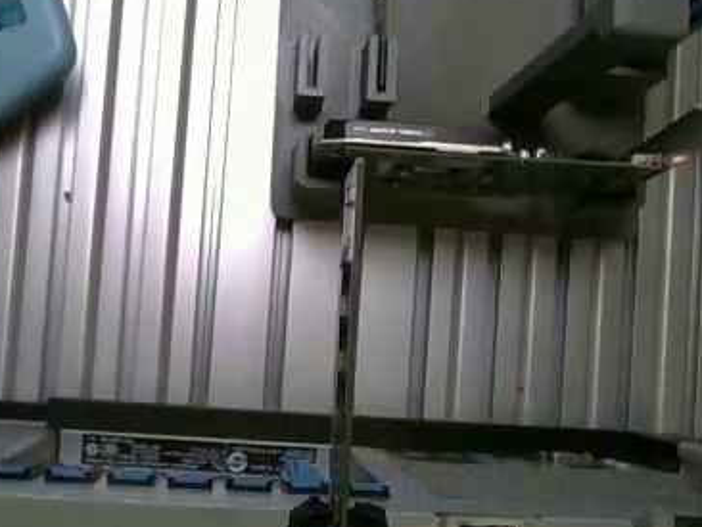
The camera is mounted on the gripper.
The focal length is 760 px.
Q: Quick one: depth of pixel (430, 435)?
[A] 397 mm
[B] 1418 mm
[C] 927 mm
[D] 607 mm
A: [A] 397 mm
Q: Quick one: depth of pixel (465, 382)?
[A] 139 mm
[B] 420 mm
[C] 242 mm
A: [B] 420 mm
Q: Quick one: depth of pixel (225, 501)?
[A] 230 mm
[B] 324 mm
A: [A] 230 mm
Q: Quick one: depth of pixel (348, 4)?
[A] 279 mm
[B] 421 mm
[C] 636 mm
A: [B] 421 mm
Q: Quick one: depth of pixel (27, 506)?
[A] 143 mm
[B] 216 mm
[C] 95 mm
A: [B] 216 mm
Q: Quick one: depth of pixel (213, 81)?
[A] 198 mm
[B] 860 mm
[C] 413 mm
[D] 95 mm
A: [C] 413 mm
Q: Could you estimate how far pixel (18, 430) is from the camera?
[A] 168 mm
[B] 82 mm
[C] 344 mm
[D] 40 mm
A: [C] 344 mm
